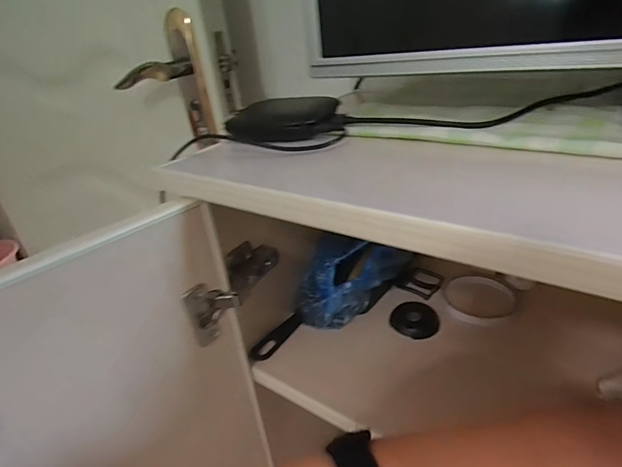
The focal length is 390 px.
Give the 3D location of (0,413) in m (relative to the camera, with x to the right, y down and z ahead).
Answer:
(-0.198, 0.114, 0.250)

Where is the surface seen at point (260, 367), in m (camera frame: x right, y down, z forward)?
(-0.055, 0.144, 0.424)

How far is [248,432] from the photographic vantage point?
1.374ft

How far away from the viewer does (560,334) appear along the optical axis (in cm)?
41.8

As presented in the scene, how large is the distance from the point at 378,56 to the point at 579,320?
35.4 cm

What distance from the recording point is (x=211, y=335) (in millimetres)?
362

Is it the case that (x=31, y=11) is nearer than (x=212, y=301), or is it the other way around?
(x=212, y=301)

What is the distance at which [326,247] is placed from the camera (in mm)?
473

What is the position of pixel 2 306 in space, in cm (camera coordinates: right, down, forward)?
(-18.4, 4.4, 23.5)

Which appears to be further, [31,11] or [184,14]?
[31,11]

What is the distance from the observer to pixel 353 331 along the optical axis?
1.483 ft

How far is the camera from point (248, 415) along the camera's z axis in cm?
41.7

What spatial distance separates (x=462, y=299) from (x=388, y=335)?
0.342 ft

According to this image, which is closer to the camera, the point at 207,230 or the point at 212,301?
the point at 207,230

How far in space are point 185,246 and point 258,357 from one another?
18.0cm

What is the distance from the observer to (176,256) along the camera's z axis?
314 millimetres

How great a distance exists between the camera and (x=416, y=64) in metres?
0.441

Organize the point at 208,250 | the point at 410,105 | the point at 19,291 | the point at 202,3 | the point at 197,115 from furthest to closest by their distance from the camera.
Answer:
the point at 197,115 > the point at 202,3 > the point at 410,105 > the point at 208,250 > the point at 19,291

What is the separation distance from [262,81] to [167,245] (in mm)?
405

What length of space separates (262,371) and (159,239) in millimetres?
200

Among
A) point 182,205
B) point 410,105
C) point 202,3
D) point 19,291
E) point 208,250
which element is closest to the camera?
point 19,291

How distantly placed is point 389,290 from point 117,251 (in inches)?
13.22

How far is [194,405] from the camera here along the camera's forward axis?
371 millimetres
